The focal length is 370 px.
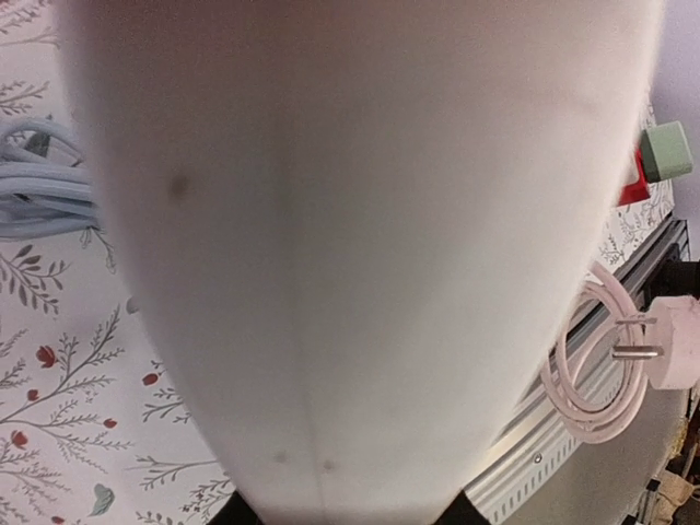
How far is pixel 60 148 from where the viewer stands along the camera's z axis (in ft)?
0.497

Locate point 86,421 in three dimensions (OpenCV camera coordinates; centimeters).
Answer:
(-14.0, 8.8, 15.4)

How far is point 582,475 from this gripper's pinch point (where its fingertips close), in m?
0.450

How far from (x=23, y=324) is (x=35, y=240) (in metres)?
0.045

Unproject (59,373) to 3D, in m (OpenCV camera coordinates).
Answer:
(-0.151, 0.061, 0.149)

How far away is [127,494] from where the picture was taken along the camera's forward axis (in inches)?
6.26

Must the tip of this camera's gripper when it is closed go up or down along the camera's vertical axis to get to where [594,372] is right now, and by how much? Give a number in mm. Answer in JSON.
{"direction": "down", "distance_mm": 77}

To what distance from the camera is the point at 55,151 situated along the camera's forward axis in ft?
0.493

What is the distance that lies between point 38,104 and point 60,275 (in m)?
0.096

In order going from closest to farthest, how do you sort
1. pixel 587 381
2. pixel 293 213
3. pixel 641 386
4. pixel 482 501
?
1. pixel 293 213
2. pixel 641 386
3. pixel 482 501
4. pixel 587 381

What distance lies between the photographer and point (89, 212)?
157 millimetres

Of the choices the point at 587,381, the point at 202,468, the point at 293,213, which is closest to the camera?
the point at 293,213

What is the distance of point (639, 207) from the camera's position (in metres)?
0.413

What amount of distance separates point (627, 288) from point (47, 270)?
0.568 metres

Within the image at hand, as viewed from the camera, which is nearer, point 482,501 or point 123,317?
point 123,317

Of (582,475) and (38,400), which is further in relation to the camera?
(582,475)

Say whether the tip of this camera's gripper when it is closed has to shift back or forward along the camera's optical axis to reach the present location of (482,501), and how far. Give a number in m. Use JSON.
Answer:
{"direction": "forward", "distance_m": 0.177}

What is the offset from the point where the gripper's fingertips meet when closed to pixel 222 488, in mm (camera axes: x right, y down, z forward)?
(-74, 84, 91)

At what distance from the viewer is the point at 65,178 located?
15.0 centimetres

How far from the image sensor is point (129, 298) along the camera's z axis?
6.58 inches

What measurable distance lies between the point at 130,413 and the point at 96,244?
9.1 centimetres

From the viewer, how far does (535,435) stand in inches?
11.77

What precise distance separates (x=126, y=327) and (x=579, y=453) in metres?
0.466

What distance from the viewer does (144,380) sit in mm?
170

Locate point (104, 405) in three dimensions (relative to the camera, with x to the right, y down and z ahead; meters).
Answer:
(-0.129, 0.079, 0.159)

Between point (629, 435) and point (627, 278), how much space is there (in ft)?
0.846
